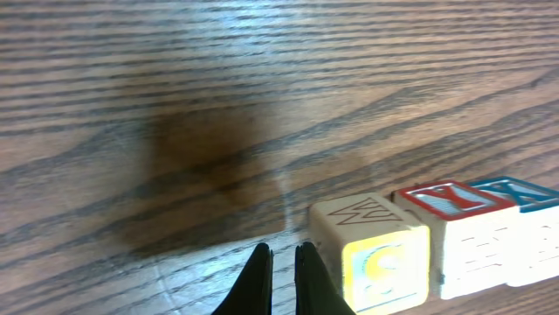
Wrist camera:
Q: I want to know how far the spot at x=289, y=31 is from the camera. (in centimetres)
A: approximately 9.4 centimetres
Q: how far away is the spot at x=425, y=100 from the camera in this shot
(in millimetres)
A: approximately 112 millimetres
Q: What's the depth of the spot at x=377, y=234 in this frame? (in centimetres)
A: approximately 8.7 centimetres
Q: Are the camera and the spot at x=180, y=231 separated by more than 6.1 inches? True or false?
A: false
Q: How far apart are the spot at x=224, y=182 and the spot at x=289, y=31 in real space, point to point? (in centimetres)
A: approximately 5.6 centimetres
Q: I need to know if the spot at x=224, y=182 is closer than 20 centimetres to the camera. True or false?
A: true
